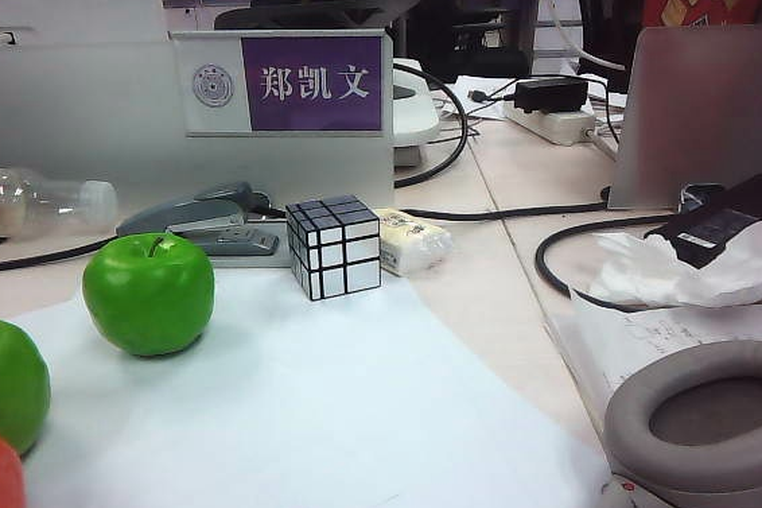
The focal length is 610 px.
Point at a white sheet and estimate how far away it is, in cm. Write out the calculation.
Pixel: (318, 423)
Edges: (41, 442), (579, 442)
Apparent span = 579 − 41 = 538 px
Physical span ≈ 29.0 cm
Depth = focal length × physical span ÷ apparent span = 610 × 29.0 ÷ 538 = 32.9 cm
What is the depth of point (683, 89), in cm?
53.8
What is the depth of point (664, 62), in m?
0.53
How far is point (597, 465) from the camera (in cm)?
30.9
